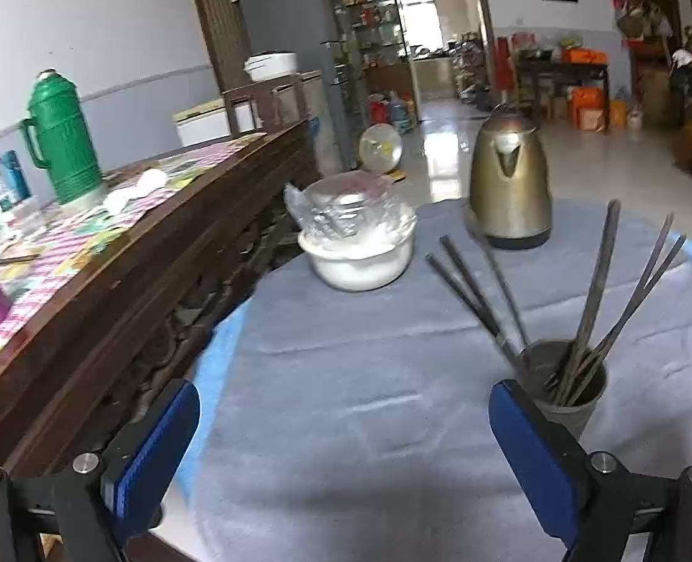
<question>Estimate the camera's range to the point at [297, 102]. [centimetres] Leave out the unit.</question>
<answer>151.9</answer>
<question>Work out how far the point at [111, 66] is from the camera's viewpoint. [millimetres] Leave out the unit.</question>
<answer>1339</answer>
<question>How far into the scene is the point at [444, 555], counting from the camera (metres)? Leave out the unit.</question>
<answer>0.249</answer>
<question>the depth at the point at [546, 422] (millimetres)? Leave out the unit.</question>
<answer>85</answer>
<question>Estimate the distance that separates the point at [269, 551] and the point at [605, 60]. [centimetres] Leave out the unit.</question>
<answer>442.8</answer>
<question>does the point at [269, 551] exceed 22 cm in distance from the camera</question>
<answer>Yep.</answer>
